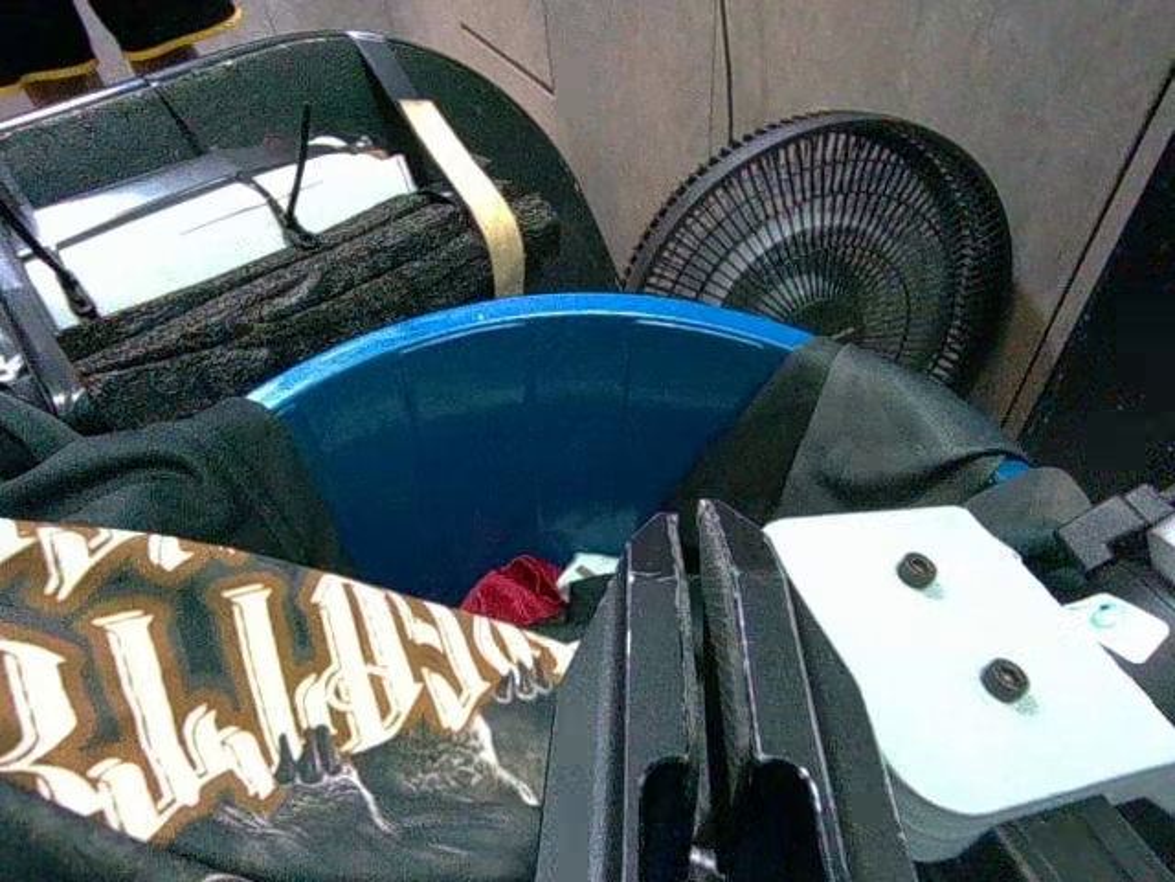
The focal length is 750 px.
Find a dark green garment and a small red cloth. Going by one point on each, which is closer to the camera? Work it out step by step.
Dark green garment: pixel (865, 434), depth ≈ 25.5 cm
Small red cloth: pixel (516, 588), depth ≈ 35.2 cm
Depths: 25.5 < 35.2
Answer: dark green garment
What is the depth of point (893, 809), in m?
0.07
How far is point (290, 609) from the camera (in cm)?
19.3
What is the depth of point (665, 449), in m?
0.33
